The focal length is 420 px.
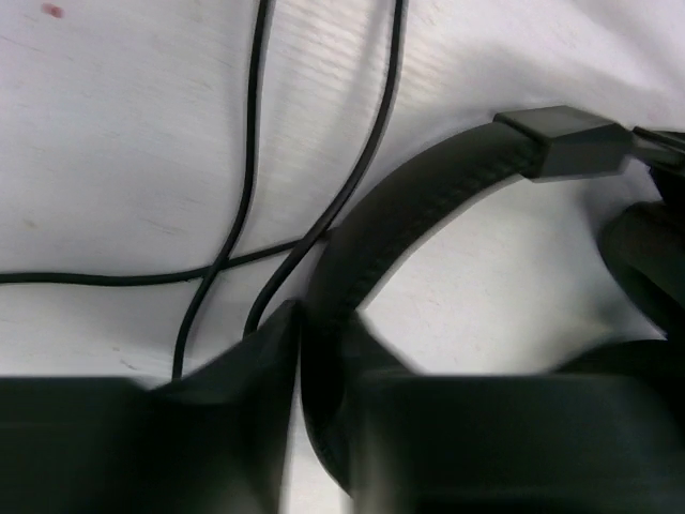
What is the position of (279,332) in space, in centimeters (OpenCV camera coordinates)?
(-1.4, 1.8, 10.9)

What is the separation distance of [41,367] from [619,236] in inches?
7.91

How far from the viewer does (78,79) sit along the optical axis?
0.106m

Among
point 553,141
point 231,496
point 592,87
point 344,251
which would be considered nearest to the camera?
point 231,496

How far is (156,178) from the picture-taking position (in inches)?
4.75

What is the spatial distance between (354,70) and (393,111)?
1.7 centimetres

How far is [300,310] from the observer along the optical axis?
13.4cm

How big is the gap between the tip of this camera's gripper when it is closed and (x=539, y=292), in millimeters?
93

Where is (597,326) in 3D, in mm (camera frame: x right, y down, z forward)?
(119, 29, 188)

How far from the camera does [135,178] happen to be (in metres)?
0.119

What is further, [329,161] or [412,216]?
[329,161]

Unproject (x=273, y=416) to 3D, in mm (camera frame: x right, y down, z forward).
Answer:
(-12, 31, 84)

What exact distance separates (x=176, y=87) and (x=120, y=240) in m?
0.048

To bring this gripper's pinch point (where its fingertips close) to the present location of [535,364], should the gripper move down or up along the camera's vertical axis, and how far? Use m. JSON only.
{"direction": "down", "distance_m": 0.031}

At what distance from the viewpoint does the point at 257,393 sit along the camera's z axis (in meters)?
0.070

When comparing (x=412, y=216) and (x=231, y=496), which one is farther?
(x=412, y=216)

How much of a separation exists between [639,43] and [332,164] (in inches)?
4.16

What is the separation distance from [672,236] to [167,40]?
0.146 metres

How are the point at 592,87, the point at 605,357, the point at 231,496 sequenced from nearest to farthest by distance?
the point at 231,496 → the point at 592,87 → the point at 605,357

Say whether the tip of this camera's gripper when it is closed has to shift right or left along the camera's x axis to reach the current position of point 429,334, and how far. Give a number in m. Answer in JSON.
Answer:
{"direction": "right", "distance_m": 0.044}

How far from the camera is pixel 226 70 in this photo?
0.112 meters

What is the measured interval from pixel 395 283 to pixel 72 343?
11.2cm

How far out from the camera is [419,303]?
16.1cm

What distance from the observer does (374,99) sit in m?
0.123

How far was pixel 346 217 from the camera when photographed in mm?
127

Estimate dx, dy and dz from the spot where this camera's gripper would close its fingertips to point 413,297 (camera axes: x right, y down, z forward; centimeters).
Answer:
(3.5, -0.3, 1.0)

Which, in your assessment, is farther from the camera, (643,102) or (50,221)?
(643,102)
